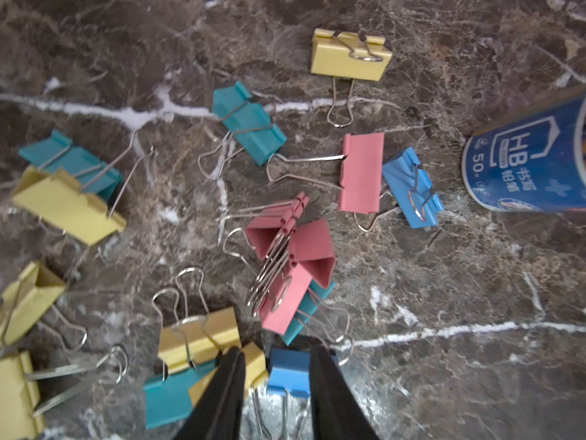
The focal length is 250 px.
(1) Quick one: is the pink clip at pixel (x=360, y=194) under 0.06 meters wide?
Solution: Yep
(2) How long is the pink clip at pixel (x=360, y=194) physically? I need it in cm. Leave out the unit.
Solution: 5.1
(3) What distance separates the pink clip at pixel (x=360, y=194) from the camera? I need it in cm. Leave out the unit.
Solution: 16.9
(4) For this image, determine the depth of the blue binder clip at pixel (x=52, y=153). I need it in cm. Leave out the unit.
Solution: 15.8
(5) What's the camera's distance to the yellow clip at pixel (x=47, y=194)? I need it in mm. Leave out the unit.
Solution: 129
